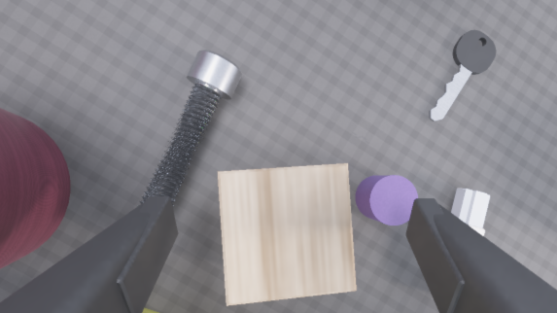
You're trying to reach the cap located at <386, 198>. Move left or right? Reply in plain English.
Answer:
Right for the cap located at <386, 198>.
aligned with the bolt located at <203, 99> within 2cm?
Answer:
no
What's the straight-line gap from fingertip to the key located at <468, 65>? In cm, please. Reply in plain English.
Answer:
That's about 11.3cm.
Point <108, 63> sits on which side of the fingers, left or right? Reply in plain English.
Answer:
I'd say left.
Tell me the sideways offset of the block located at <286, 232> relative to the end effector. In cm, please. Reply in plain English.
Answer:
Roughly 0.2cm left.
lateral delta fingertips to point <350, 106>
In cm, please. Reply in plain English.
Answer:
Roughly 2.6cm right.
